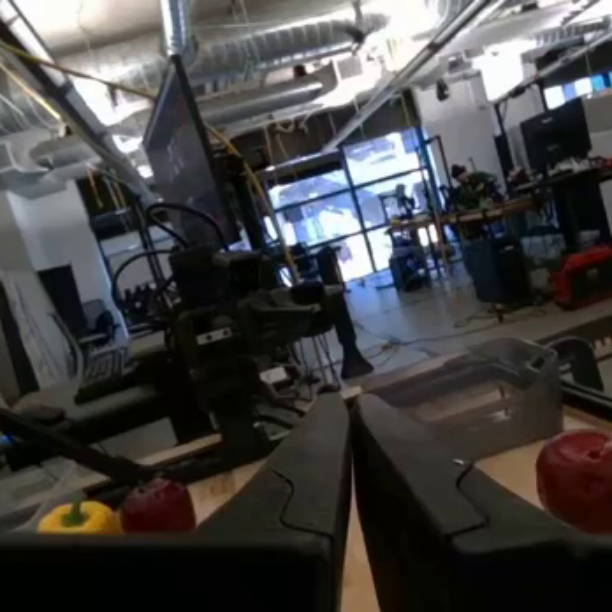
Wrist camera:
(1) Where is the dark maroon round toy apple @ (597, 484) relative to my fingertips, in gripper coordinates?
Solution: 17.6 centimetres right, 16.5 centimetres down, 20.1 centimetres forward
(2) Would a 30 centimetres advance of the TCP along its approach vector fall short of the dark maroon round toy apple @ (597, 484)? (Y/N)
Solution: N
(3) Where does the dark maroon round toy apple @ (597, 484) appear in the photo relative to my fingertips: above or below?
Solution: below
